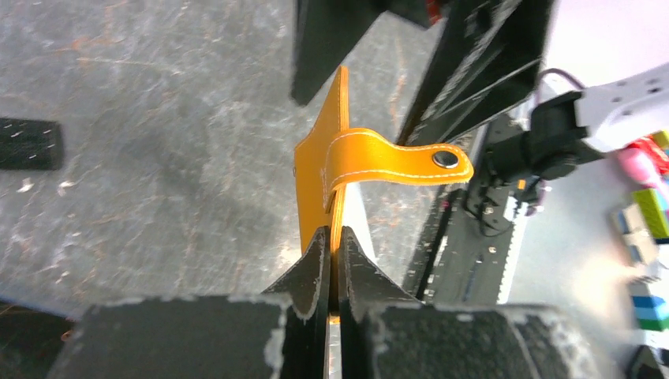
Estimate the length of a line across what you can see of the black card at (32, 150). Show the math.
Real size ≈ 3.7 cm
Endpoints: (32, 119), (32, 170)
Size in the image = 170 - 119 = 51 px
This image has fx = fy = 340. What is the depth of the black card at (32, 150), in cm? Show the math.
Depth = focal length * real size / size in the image = 340 * 3.7 / 51 = 24.7 cm
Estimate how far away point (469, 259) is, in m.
0.452
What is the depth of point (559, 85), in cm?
65.6
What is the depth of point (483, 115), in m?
0.166
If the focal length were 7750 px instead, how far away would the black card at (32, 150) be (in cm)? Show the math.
Depth = focal length * real size / size in the image = 7750 * 3.7 / 51 = 562.3 cm
